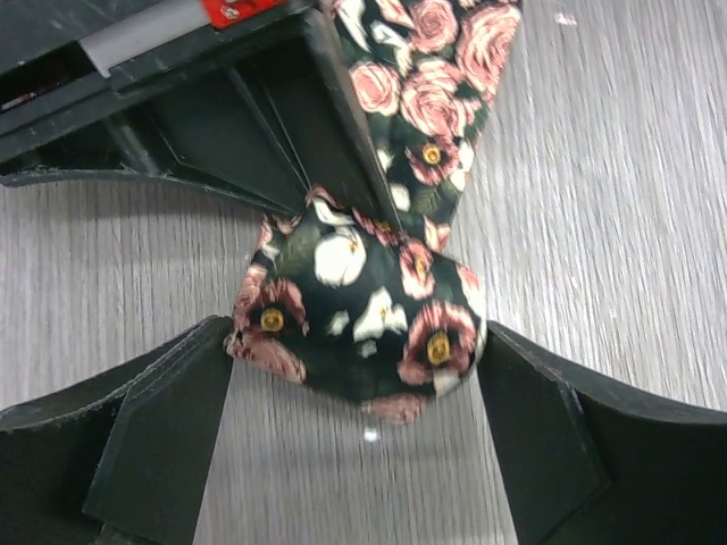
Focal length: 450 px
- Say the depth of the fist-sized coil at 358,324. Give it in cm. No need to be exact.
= 12
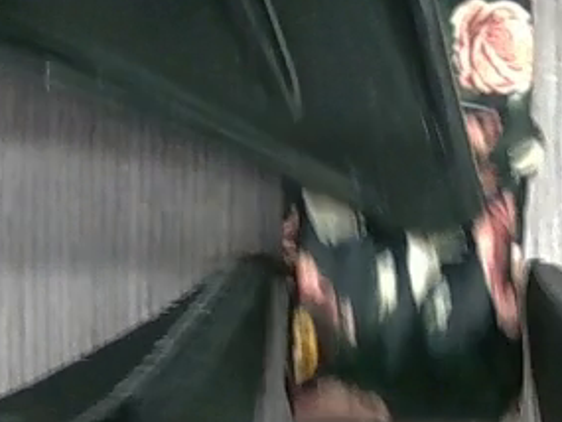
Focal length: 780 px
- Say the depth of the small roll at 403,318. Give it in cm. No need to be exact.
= 12
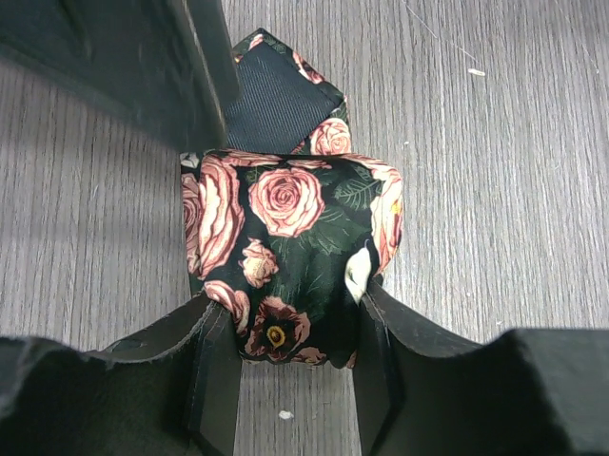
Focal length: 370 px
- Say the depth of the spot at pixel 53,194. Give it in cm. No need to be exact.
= 16
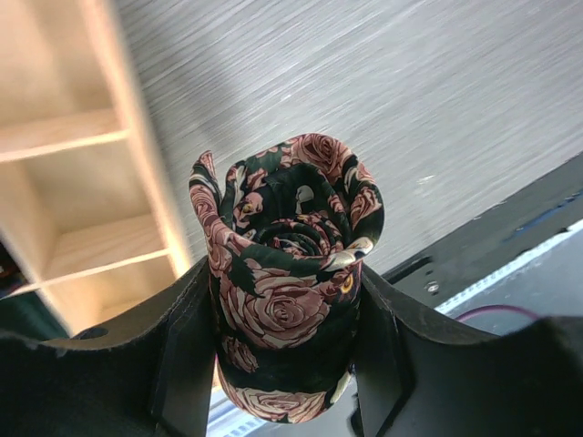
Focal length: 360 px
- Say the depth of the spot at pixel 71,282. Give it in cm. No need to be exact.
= 22
